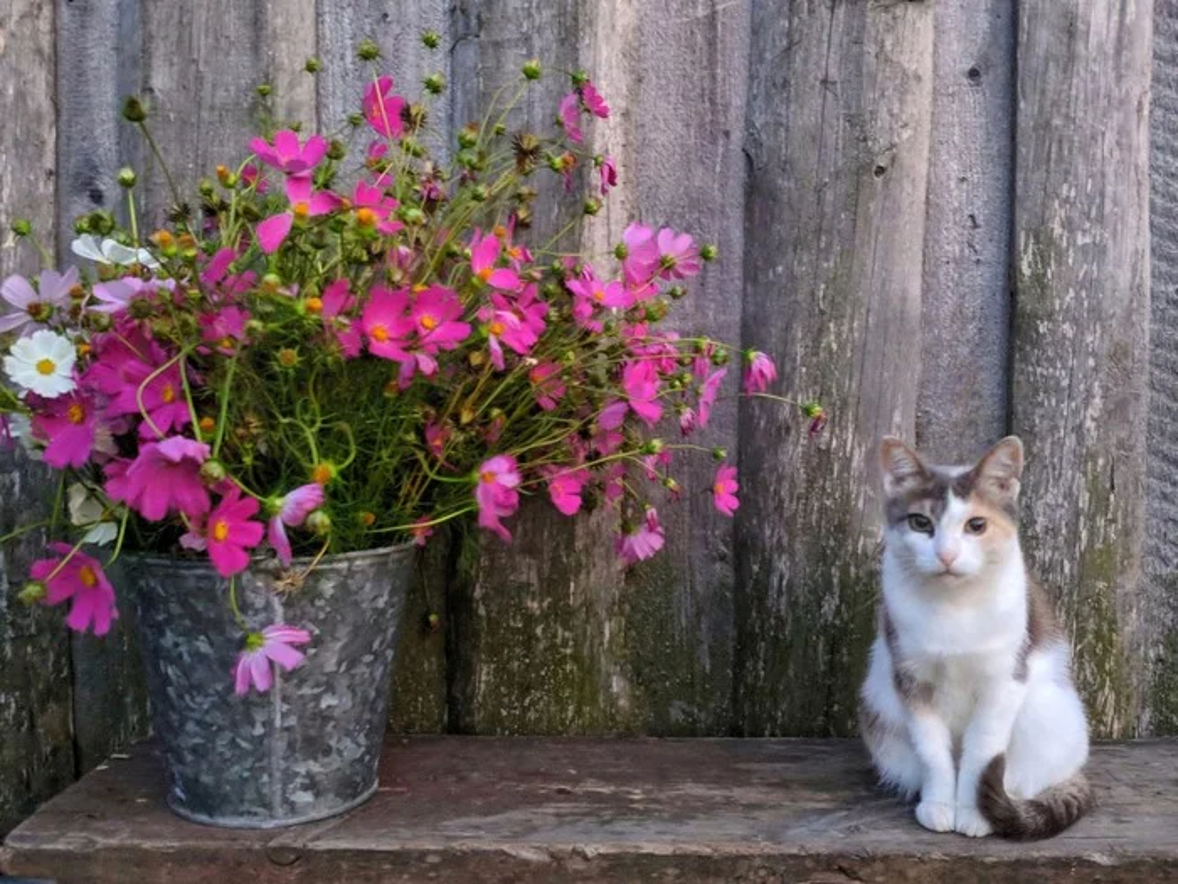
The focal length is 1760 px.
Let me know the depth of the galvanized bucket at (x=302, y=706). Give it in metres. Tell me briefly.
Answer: Somewhere near 1.63 m.
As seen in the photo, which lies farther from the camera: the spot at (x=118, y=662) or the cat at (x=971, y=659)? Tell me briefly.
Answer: The spot at (x=118, y=662) is deeper.
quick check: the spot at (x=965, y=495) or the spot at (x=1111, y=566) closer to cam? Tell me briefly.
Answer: Pretty sure it's the spot at (x=965, y=495).
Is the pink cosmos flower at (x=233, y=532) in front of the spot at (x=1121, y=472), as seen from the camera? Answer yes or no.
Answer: yes
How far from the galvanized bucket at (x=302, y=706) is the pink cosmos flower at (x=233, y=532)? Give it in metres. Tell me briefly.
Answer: Around 0.22 m, point to point.
